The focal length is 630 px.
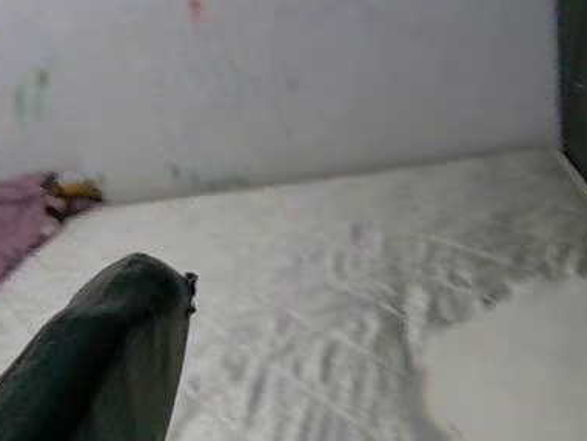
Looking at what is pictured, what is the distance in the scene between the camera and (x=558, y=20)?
45.25 inches

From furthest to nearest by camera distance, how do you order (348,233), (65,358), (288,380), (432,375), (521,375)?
(348,233) > (288,380) > (432,375) > (521,375) > (65,358)

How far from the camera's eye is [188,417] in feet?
2.374

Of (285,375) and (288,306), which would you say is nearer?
(285,375)

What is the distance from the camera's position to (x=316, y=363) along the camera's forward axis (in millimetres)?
768

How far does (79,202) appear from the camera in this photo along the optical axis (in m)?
1.504

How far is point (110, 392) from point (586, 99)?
1.079 meters

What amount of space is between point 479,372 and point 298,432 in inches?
10.08

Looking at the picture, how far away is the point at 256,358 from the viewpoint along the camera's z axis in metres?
0.803

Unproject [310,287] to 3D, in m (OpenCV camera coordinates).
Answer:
(0.028, 0.102, 0.942)

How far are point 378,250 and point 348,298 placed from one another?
14.4cm

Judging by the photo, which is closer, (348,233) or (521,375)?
(521,375)

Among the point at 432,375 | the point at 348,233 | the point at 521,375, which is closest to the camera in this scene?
the point at 521,375

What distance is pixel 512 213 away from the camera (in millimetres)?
1015

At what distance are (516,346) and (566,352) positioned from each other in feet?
0.153

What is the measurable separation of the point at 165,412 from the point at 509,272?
83.2 cm

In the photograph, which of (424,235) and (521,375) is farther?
(424,235)

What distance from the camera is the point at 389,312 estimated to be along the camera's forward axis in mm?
837

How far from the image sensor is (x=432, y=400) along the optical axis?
0.497 m

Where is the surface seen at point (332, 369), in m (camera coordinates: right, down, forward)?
(0.048, 0.180, 0.748)

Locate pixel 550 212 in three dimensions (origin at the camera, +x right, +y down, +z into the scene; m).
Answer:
(0.419, -0.014, 0.988)

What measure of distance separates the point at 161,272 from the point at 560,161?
3.941 feet

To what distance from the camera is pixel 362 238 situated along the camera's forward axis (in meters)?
1.059
